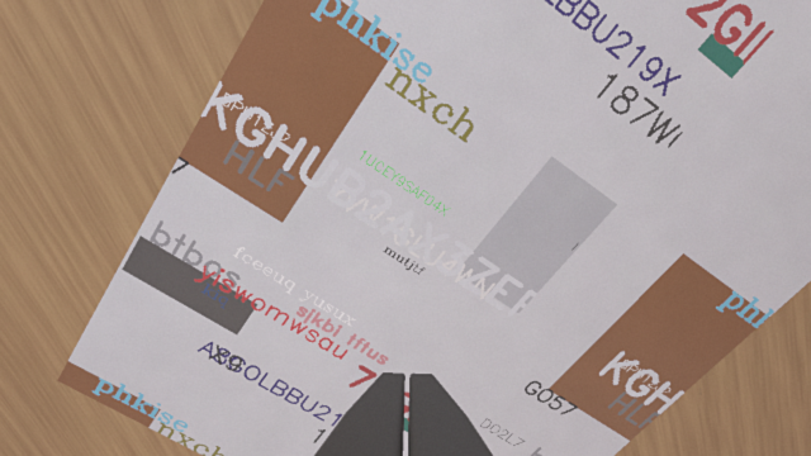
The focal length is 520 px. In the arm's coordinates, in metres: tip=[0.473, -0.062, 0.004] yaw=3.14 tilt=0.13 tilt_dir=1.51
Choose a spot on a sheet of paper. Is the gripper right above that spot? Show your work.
Sheet of paper: at (466, 221)
Going straight down, the gripper lands at: (412, 247)
Error right in the image ≈ 0.019 m
Error up in the image ≈ 0.011 m
Image right, in the arm's axes = (cos(yaw), sin(yaw)) = (cos(3.14), sin(3.14)) = (-1.000, 0.002)
Image up, in the arm's axes = (-sin(yaw), cos(yaw)) = (-0.002, -1.000)
Move = error right * image right + error up * image up = 0.019 * (-1.000, 0.002) + 0.011 * (-0.002, -1.000) = (-0.019, -0.011) m
New position = tip + move = (0.473, -0.062) + (-0.019, -0.011) = (0.454, -0.073) m
Distance to move = sqrt((-0.019)^2 + (-0.011)^2) = 0.022 m
Lined up (within 0.02 m)? 0.022 >= 0.02, so no
